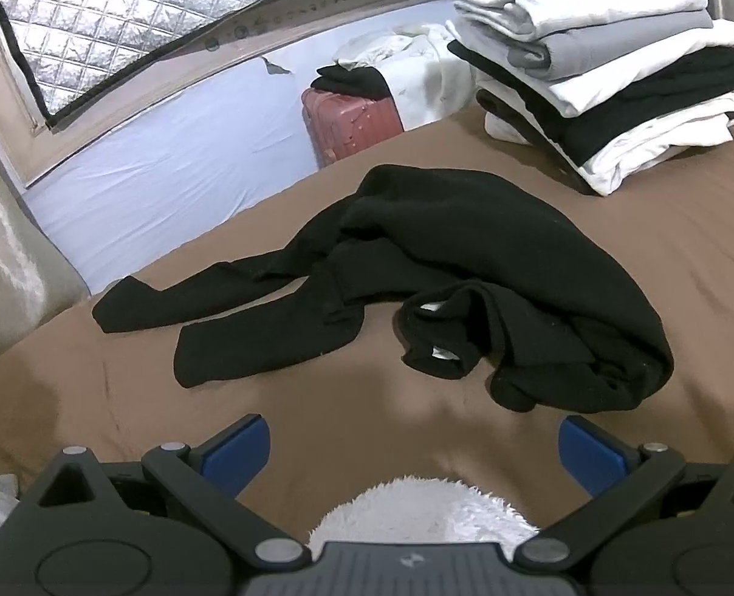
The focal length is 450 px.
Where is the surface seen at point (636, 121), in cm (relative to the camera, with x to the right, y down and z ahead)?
(30.2, -21.0, 42.6)

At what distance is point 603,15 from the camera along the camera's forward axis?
396mm

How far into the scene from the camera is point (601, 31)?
40.3 cm

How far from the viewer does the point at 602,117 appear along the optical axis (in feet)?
1.48

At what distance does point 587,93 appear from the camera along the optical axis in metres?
0.43

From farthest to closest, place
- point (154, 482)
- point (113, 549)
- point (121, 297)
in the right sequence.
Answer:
point (121, 297), point (154, 482), point (113, 549)

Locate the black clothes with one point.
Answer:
[463,295]

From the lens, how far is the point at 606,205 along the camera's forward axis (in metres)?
0.45

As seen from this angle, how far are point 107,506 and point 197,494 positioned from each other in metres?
0.02

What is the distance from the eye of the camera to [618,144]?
1.457 ft

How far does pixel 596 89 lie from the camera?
0.43 m

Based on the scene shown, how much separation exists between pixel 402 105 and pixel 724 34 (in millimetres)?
666

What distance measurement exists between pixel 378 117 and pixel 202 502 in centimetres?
96.0

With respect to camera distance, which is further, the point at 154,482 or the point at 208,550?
the point at 154,482

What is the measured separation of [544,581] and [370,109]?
3.201 ft

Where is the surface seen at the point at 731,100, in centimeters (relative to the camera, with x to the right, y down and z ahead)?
(45.7, -26.8, 40.1)

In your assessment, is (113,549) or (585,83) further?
(585,83)

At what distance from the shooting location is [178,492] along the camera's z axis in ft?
0.25
